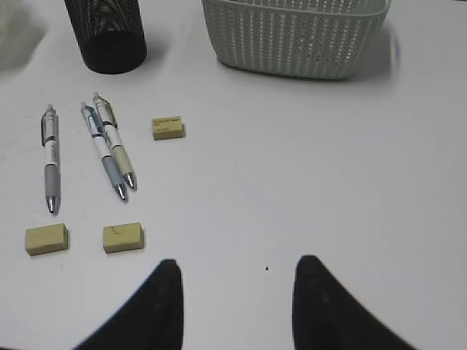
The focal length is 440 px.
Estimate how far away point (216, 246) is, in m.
0.380
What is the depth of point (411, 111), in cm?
48.1
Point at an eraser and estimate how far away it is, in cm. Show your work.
Position in the image: (44, 239)
Edges: (44, 227), (49, 252)
Size in pixels = √((49 - 44)² + (252 - 227)²) = 25 px
Real size ≈ 2.2 cm
Distance = focal length × real size / size in pixels = 440 × 2.2 / 25 = 38.7 cm
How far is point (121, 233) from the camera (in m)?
0.374
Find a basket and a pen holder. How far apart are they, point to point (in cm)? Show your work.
Basket: at (298, 38), depth ≈ 46.4 cm
Pen holder: at (109, 31), depth ≈ 47.7 cm
Difference across the image ≈ 20.1 cm
Depth difference = 47.7 - 46.4 = 1.3 cm
Distance = √(difference across the image² + depth difference²) = √(20.1² + 1.3²) = 20.1 cm
